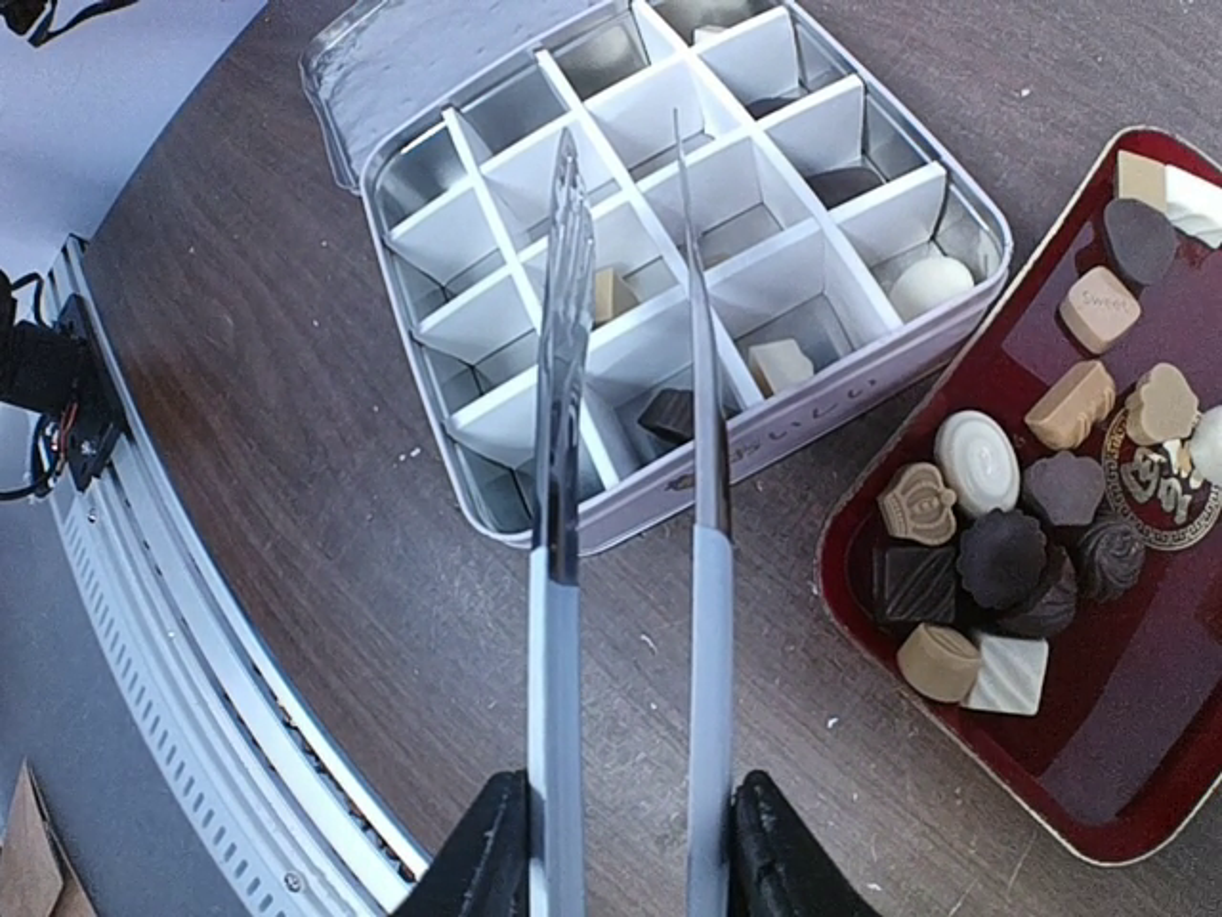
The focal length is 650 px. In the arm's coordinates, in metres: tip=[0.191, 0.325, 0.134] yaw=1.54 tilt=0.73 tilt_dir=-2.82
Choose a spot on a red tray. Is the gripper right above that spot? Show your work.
Red tray: at (1117, 759)
Spot straight below the gripper: (629, 801)
Gap right in the image ≈ 0.134 m
Gap up in the image ≈ -0.033 m, after correcting for the viewing angle (in raw pixels, the point is above the landing spot)
Image right, in the arm's axes = (cos(yaw), sin(yaw)) = (cos(1.54), sin(1.54)) = (0.031, 1.000)
Image up, in the arm's axes = (-sin(yaw), cos(yaw)) = (-1.000, 0.031)
Move = gap right * image right + gap up * image up = 0.134 * (0.031, 1.000) + (-0.033) * (-1.000, 0.031) = (0.037, 0.133) m
New position = tip + move = (0.191, 0.325) + (0.037, 0.133) = (0.228, 0.458) m
Distance to move = sqrt(0.037^2 + 0.133^2) = 0.138 m
Lined up (within 0.02 m)? 0.138 >= 0.02, so no
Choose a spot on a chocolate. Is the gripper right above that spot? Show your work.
Chocolate: at (1003, 543)
Spot straight below the gripper: (629, 801)
Gap right in the image ≈ 0.087 m
Gap up in the image ≈ 0.045 m
Image right, in the arm's axes = (cos(yaw), sin(yaw)) = (cos(1.54), sin(1.54)) = (0.031, 1.000)
Image up, in the arm's axes = (-sin(yaw), cos(yaw)) = (-1.000, 0.031)
Move = gap right * image right + gap up * image up = 0.087 * (0.031, 1.000) + 0.045 * (-1.000, 0.031) = (-0.042, 0.088) m
New position = tip + move = (0.191, 0.325) + (-0.042, 0.088) = (0.149, 0.413) m
Distance to move = sqrt((-0.042)^2 + 0.088^2) = 0.098 m
Lined up (within 0.02 m)? 0.098 >= 0.02, so no
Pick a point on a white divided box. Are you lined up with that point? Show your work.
White divided box: at (455, 190)
Spot straight below the gripper: (629, 801)
Gap right in the image ≈ -0.083 m
Gap up in the image ≈ 0.183 m
Image right, in the arm's axes = (cos(yaw), sin(yaw)) = (cos(1.54), sin(1.54)) = (0.031, 1.000)
Image up, in the arm's axes = (-sin(yaw), cos(yaw)) = (-1.000, 0.031)
Move = gap right * image right + gap up * image up = -0.083 * (0.031, 1.000) + 0.183 * (-1.000, 0.031) = (-0.186, -0.077) m
New position = tip + move = (0.191, 0.325) + (-0.186, -0.077) = (0.005, 0.248) m
Distance to move = sqrt((-0.186)^2 + (-0.077)^2) = 0.201 m
Lined up (within 0.02 m)? 0.201 >= 0.02, so no
